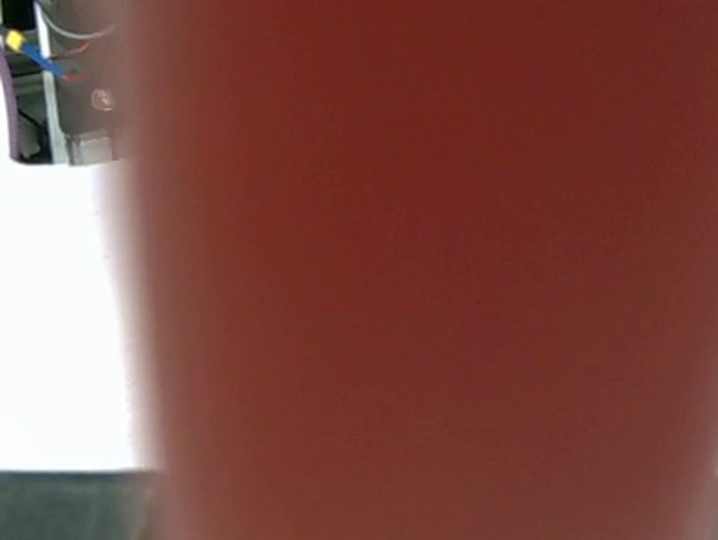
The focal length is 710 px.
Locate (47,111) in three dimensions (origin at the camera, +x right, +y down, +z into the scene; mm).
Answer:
(-219, -112, 524)

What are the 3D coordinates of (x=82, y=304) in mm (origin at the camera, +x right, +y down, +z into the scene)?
(-181, 23, 486)

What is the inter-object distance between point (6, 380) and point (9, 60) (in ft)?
0.76

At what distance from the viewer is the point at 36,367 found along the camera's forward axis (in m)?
0.47

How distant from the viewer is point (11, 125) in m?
0.53

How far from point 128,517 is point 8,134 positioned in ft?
1.80

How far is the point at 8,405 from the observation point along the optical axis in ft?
1.53

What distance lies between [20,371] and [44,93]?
0.20m

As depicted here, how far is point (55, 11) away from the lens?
1.650 feet

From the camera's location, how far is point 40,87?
52.6 centimetres

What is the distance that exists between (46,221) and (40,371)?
0.10 metres

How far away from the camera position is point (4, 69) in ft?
1.76

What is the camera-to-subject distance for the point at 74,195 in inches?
20.04

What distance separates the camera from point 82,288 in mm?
489

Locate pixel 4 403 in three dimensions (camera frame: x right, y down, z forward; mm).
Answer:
(-221, 84, 468)

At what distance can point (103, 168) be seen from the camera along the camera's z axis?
514 millimetres
